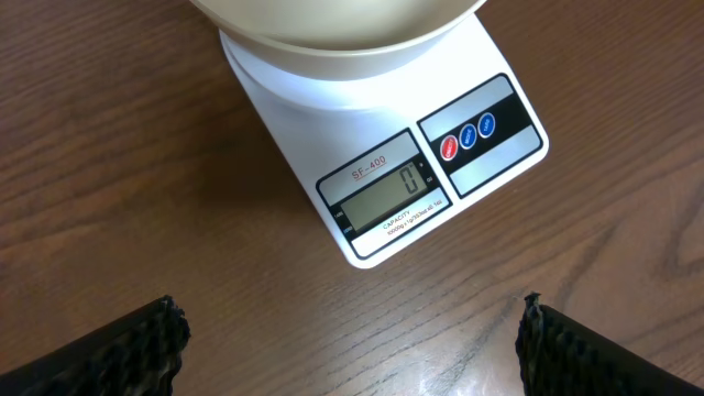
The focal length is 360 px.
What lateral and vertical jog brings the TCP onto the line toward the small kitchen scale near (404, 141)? 3 cm right; 1 cm up
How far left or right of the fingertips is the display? 3 cm right
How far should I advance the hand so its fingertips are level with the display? 13 cm
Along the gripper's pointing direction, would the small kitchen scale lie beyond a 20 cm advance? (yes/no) no
